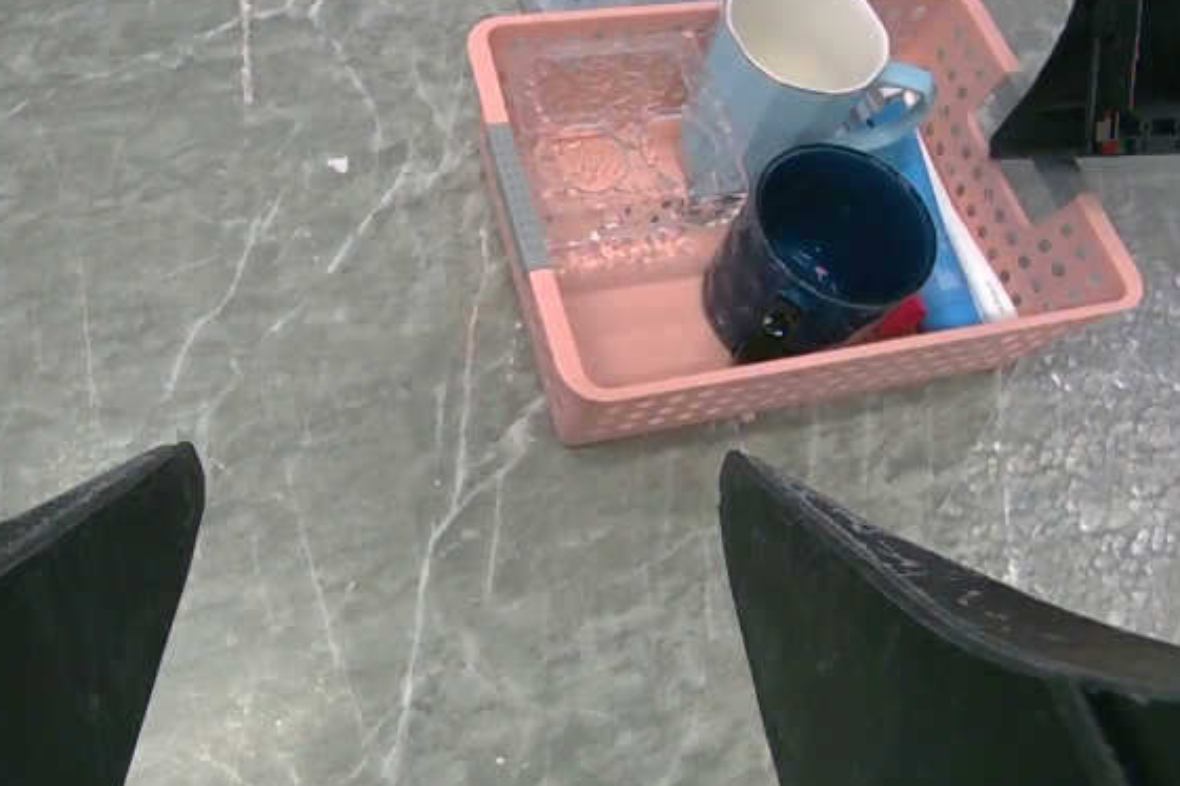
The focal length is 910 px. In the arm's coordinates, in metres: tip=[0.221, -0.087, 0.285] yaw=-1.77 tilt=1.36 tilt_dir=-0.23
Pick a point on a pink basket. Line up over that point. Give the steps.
Pink basket: at (1075, 278)
Where the gripper would land: (388, 686)
Error right in the image ≈ 0.332 m
Error up in the image ≈ 0.197 m
Image right, in the arm's axes = (cos(yaw), sin(yaw)) = (cos(-1.77), sin(-1.77)) = (-0.198, -0.980)
Image up, in the arm's axes = (-sin(yaw), cos(yaw)) = (0.980, -0.198)
Move = error right × image right + error up × image up = 0.332 × (-0.198, -0.980) + 0.197 × (0.980, -0.198) = (0.127, -0.364) m
Goal = tip + move = (0.221, -0.087) + (0.127, -0.364) = (0.348, -0.451) m
Length of the move = √(0.127² + (-0.364)²) = 0.386 m
Lined up already (within 0.02 m)? 0.386 ≥ 0.02, so no
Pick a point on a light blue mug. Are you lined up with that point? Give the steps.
Light blue mug: at (821, 110)
Where the gripper would land: (388, 686)
Error right in the image ≈ 0.185 m
Error up in the image ≈ 0.252 m
Image right, in the arm's axes = (cos(yaw), sin(yaw)) = (cos(-1.77), sin(-1.77)) = (-0.198, -0.980)
Image up, in the arm's axes = (-sin(yaw), cos(yaw)) = (0.980, -0.198)
Move = error right × image right + error up × image up = 0.185 × (-0.198, -0.980) + 0.252 × (0.980, -0.198) = (0.210, -0.231) m
Goal = tip + move = (0.221, -0.087) + (0.210, -0.231) = (0.431, -0.318) m
Length of the move = √(0.210² + (-0.231)²) = 0.312 m
Lined up (within 0.02 m)? 0.312 ≥ 0.02, so no
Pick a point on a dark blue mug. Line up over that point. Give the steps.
Dark blue mug: at (827, 251)
Where the gripper would land: (388, 686)
Error right in the image ≈ 0.215 m
Error up in the image ≈ 0.219 m
Image right, in the arm's axes = (cos(yaw), sin(yaw)) = (cos(-1.77), sin(-1.77)) = (-0.198, -0.980)
Image up, in the arm's axes = (-sin(yaw), cos(yaw)) = (0.980, -0.198)
Move = error right × image right + error up × image up = 0.215 × (-0.198, -0.980) + 0.219 × (0.980, -0.198) = (0.172, -0.254) m
Goal = tip + move = (0.221, -0.087) + (0.172, -0.254) = (0.393, -0.341) m
Length of the move = √(0.172² + (-0.254)²) = 0.307 m
Lined up already (within 0.02 m)? 0.307 ≥ 0.02, so no
